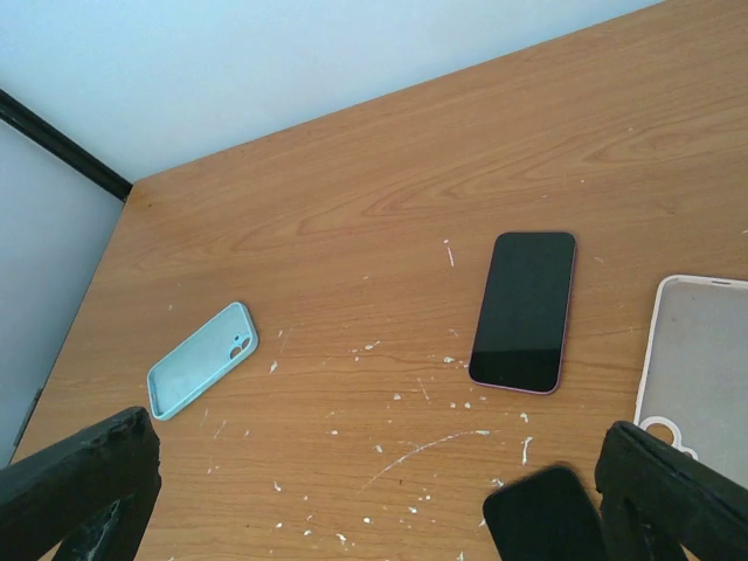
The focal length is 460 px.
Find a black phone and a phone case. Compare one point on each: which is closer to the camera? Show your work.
Black phone: pixel (518, 347), depth ≈ 36.8 cm
Phone case: pixel (694, 376), depth ≈ 31.2 cm
Comparison: 31.2 < 36.8
Closer: phone case
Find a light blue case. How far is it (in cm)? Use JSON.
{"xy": [224, 341], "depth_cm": 53.2}
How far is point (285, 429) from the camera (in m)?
0.442
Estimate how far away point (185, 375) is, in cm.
53.7
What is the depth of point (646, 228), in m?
0.376
